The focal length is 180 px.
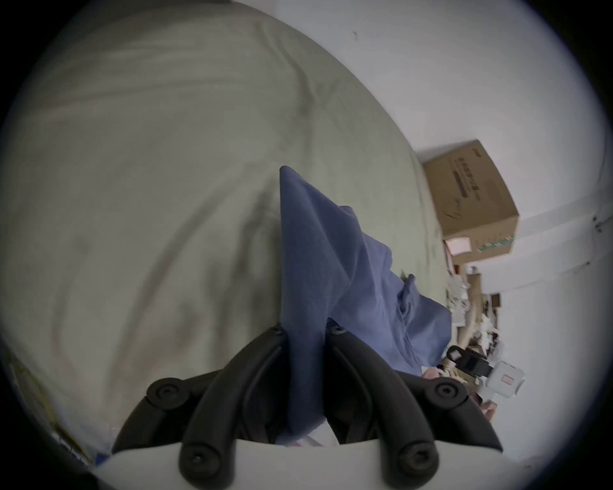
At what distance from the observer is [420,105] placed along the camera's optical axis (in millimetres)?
700

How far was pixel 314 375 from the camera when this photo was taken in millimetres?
81

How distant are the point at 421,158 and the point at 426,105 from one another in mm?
414

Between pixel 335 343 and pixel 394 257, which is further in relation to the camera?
pixel 394 257

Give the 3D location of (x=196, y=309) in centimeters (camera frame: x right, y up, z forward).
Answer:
(-7.7, -4.5, 10.8)

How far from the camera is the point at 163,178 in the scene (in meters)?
0.109

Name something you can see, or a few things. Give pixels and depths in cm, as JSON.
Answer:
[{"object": "shirt", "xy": [348, 263], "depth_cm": 15.6}]

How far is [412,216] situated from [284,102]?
44.5 cm

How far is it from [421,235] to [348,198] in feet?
1.222

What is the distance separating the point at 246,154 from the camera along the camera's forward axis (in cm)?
16.5

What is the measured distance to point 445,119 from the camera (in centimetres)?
71.4

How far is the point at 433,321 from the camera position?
26.5 cm

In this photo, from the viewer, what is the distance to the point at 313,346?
0.088m

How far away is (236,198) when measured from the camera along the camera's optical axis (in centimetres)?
14.9

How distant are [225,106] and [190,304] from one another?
8.21 inches

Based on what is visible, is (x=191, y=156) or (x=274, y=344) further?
(x=191, y=156)

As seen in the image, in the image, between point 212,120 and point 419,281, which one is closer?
point 212,120

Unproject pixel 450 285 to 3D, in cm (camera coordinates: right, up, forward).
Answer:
(80.3, -22.3, 79.7)
